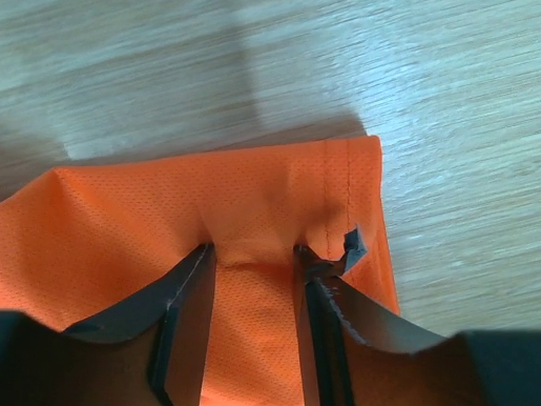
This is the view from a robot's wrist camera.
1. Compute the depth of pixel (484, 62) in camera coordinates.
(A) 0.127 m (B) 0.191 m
A
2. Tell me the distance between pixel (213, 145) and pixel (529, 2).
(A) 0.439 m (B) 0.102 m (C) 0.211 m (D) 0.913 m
B
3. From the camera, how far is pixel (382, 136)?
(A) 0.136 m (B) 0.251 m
A
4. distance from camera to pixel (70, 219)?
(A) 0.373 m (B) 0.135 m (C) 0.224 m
B
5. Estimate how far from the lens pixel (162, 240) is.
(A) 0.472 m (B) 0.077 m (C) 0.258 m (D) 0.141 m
D
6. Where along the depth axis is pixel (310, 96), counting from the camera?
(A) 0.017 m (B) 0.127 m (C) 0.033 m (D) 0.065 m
B
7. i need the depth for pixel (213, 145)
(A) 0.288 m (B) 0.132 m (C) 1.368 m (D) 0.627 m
B
